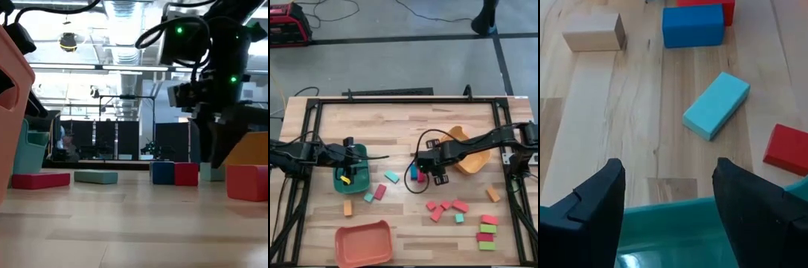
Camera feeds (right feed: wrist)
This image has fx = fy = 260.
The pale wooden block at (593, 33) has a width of 4.0 centimeters.
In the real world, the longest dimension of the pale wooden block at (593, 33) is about 6.7 centimeters.
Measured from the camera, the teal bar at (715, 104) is 21.9 centimeters away.
